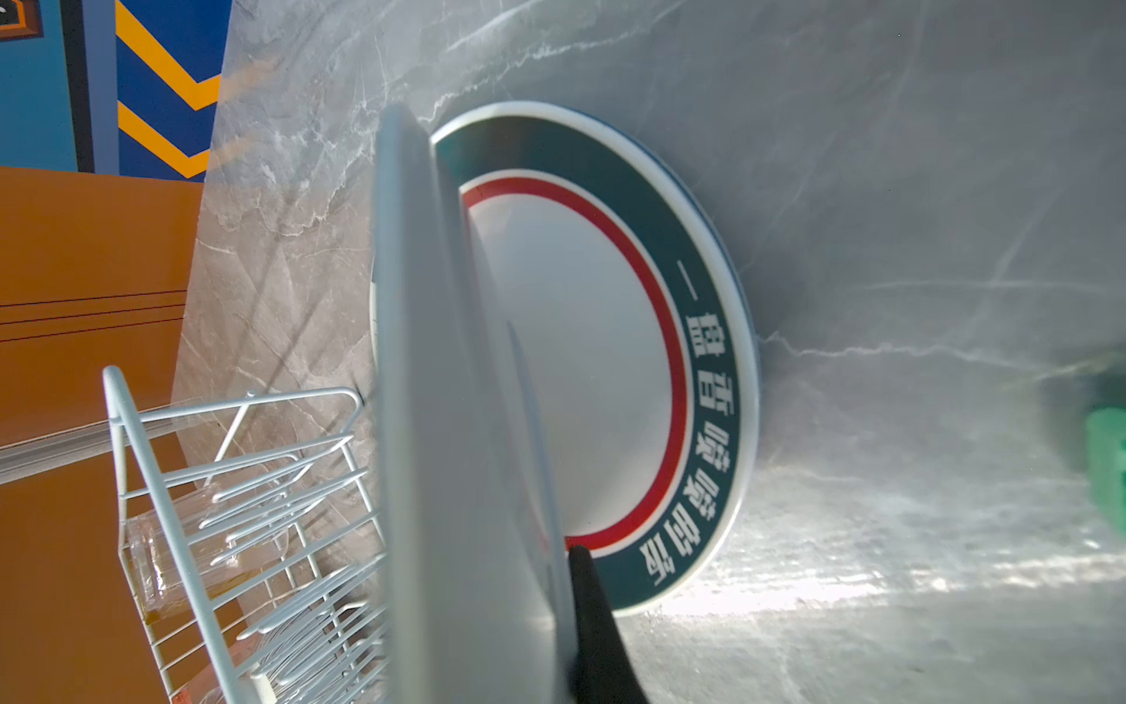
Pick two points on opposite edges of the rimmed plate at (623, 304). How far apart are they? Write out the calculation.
Real span ≈ 13.5 cm
Opposite edges: (549, 104), (704, 565)
Apparent span = sqrt((704 - 549)^2 + (565 - 104)^2) = 486 px
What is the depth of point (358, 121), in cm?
21.9
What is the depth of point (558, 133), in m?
0.115
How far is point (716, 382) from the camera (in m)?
0.110
